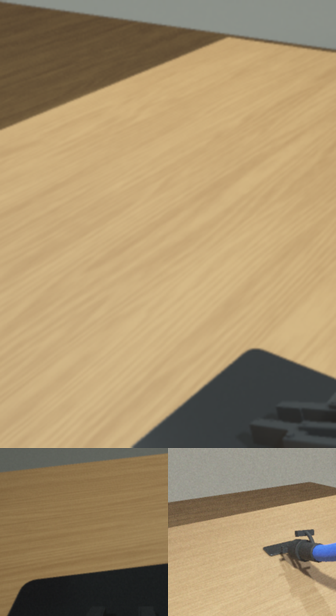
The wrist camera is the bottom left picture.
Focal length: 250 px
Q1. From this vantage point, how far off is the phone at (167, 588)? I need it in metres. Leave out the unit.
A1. 0.168

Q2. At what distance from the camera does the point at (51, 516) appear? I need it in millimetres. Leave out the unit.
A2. 344

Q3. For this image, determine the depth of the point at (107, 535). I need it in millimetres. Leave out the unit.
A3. 270

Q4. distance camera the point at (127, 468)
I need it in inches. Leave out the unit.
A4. 20.7

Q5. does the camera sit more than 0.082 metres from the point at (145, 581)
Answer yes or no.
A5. yes

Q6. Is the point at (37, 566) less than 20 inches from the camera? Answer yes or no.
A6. yes

